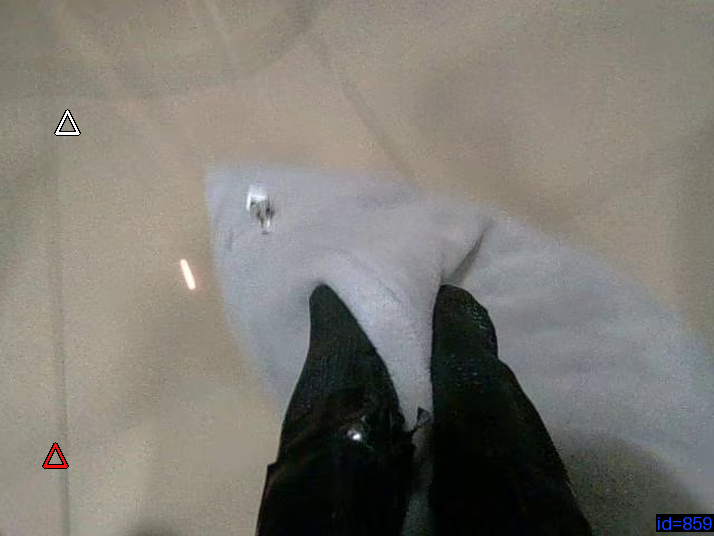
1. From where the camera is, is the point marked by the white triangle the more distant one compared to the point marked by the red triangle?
Yes.
